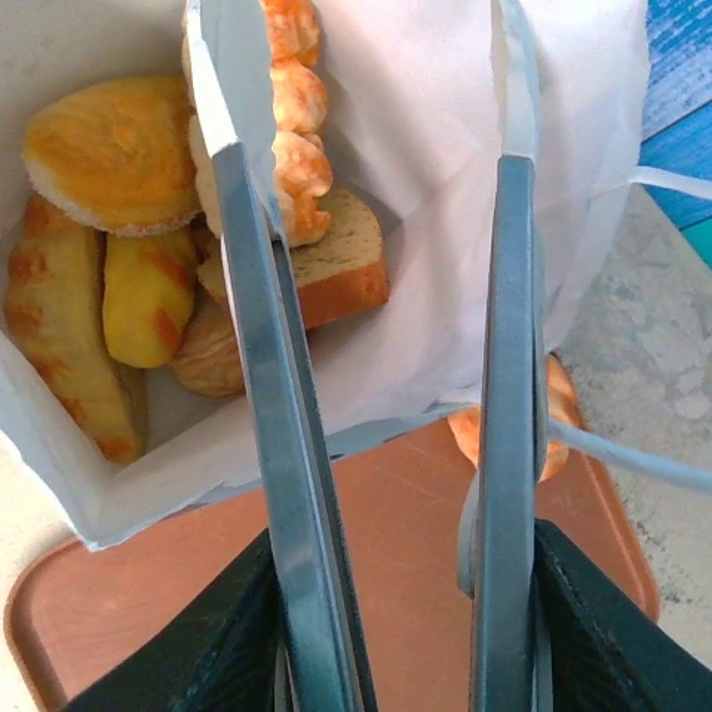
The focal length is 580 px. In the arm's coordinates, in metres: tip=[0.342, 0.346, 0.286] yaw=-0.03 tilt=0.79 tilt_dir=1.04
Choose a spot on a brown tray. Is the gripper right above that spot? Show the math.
Brown tray: pixel (82, 608)
Spot straight below the gripper: (409, 550)
Error right in the image ≈ -0.062 m
Error up in the image ≈ -0.061 m
Image right, in the arm's axes = (cos(yaw), sin(yaw)) = (cos(-0.03), sin(-0.03)) = (1.000, -0.030)
Image up, in the arm's axes = (-sin(yaw), cos(yaw)) = (0.030, 1.000)
Move = error right × image right + error up × image up = -0.062 × (1.000, -0.030) + (-0.061) × (0.030, 1.000) = (-0.064, -0.059) m
Target = tip + move = (0.342, 0.346) + (-0.064, -0.059) = (0.278, 0.287) m
Distance to move = √((-0.064)² + (-0.059)²) = 0.087 m
Lined up (within 0.02 m)? 0.087 ≥ 0.02, so no
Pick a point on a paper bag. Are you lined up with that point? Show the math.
Paper bag: pixel (411, 129)
Spot straight below the gripper: (409, 550)
Error right in the image ≈ 0.062 m
Error up in the image ≈ 0.162 m
Image right, in the arm's axes = (cos(yaw), sin(yaw)) = (cos(-0.03), sin(-0.03)) = (1.000, -0.030)
Image up, in the arm's axes = (-sin(yaw), cos(yaw)) = (0.030, 1.000)
Move = error right × image right + error up × image up = 0.062 × (1.000, -0.030) + 0.162 × (0.030, 1.000) = (0.067, 0.160) m
Target = tip + move = (0.342, 0.346) + (0.067, 0.160) = (0.409, 0.506) m
Distance to move = √(0.067² + 0.160²) = 0.173 m
Lined up (within 0.02 m)? 0.173 ≥ 0.02, so no
